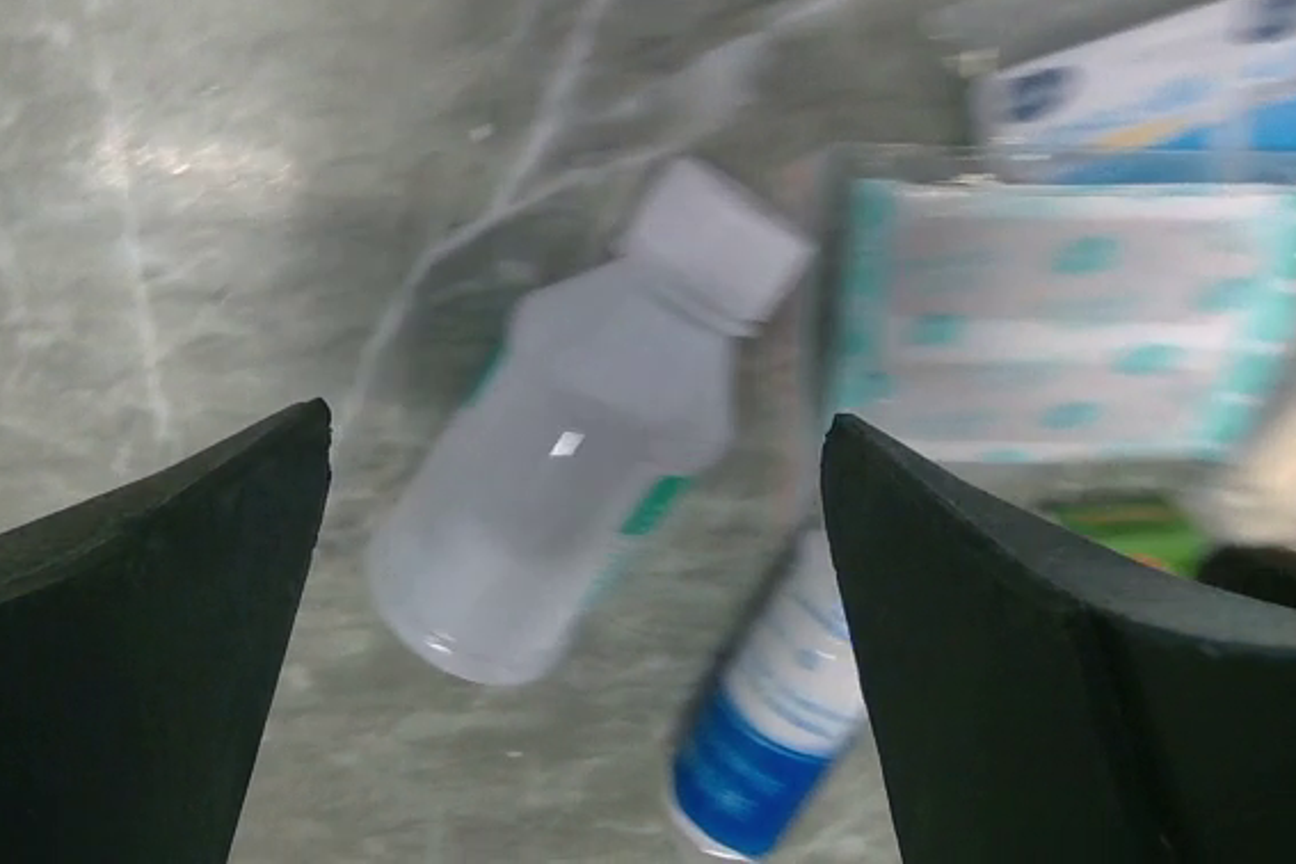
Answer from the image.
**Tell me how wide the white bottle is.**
about 4.0 centimetres

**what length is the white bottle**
about 10.3 centimetres

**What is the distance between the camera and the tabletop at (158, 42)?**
about 15.7 centimetres

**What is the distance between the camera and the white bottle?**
about 15.6 centimetres

